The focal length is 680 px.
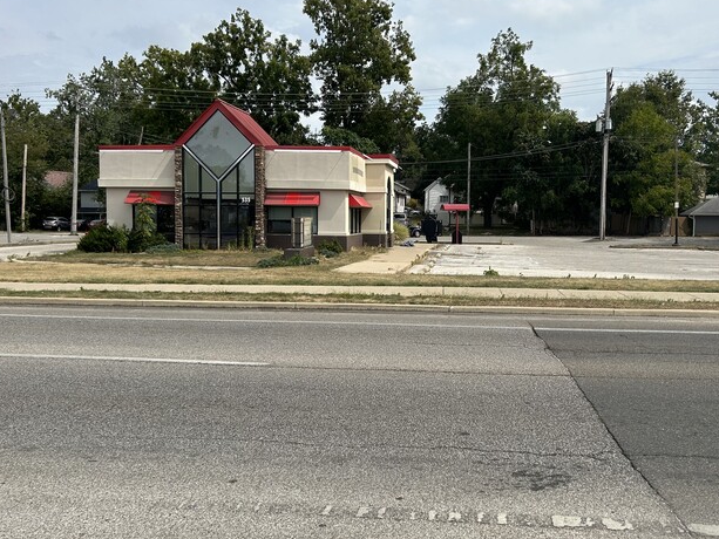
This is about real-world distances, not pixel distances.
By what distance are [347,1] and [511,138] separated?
69.2 feet

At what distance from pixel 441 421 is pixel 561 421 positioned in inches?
40.7

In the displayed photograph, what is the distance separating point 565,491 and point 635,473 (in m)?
0.62

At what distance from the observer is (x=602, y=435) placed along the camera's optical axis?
5458 mm

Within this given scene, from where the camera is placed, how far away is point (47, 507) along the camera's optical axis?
13.9 feet

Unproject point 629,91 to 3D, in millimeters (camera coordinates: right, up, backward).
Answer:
(26261, 17300, -64569)

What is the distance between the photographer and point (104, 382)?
23.9ft

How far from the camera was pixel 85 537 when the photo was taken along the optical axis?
12.7 ft

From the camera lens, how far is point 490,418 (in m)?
5.95

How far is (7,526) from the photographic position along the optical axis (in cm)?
401

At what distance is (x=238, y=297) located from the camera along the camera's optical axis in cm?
1452

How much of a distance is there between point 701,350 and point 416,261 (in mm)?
17707

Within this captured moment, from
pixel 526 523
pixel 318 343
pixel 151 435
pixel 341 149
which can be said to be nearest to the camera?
pixel 526 523

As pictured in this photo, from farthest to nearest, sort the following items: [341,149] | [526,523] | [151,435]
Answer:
[341,149], [151,435], [526,523]

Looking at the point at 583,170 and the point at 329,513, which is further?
the point at 583,170

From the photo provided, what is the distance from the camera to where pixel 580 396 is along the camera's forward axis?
21.8 ft

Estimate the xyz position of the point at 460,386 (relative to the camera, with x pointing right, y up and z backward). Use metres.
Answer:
(1.05, -1.21, -7.12)

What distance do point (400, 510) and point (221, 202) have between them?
93.3 ft

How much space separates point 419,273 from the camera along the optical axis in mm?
20392

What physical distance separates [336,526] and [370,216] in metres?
32.9

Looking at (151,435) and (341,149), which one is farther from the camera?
(341,149)

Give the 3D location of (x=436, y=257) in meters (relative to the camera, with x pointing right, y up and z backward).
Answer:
(3.45, 0.55, -30.19)

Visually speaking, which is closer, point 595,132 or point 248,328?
point 248,328
